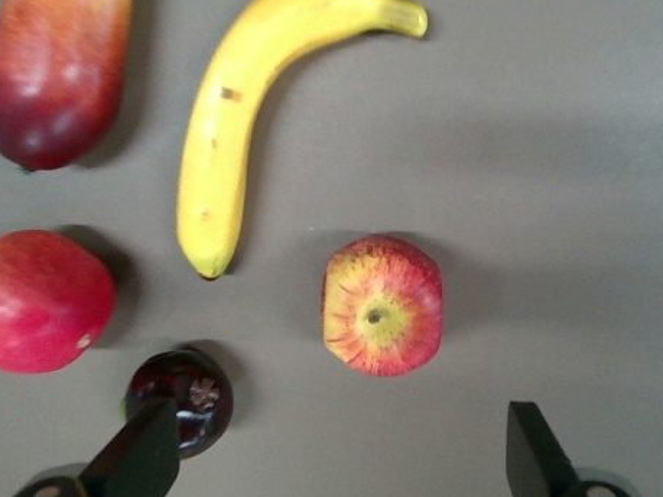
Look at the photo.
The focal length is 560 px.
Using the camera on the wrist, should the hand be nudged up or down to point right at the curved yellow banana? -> up
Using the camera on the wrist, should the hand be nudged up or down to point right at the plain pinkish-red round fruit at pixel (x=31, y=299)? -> up
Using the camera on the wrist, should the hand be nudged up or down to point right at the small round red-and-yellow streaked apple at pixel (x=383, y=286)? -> up
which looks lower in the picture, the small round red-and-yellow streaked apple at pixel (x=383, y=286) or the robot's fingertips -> the robot's fingertips
